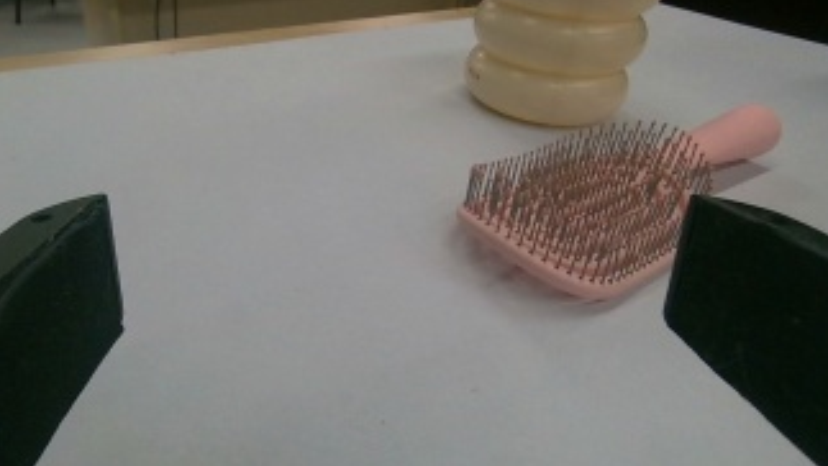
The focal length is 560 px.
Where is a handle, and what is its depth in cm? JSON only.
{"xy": [739, 134], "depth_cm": 29.7}
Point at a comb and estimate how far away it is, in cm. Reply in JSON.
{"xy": [572, 206], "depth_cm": 22.8}
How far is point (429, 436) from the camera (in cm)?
16.1
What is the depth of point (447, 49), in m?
0.47
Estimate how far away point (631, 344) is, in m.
0.20
